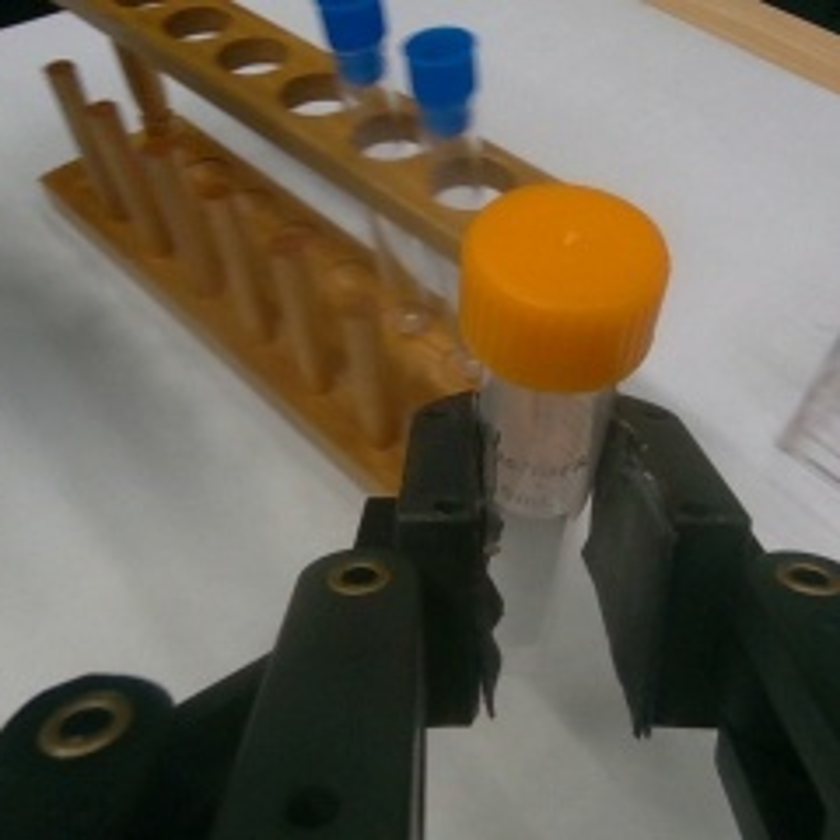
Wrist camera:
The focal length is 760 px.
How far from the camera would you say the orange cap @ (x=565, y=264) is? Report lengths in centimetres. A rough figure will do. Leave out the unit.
6
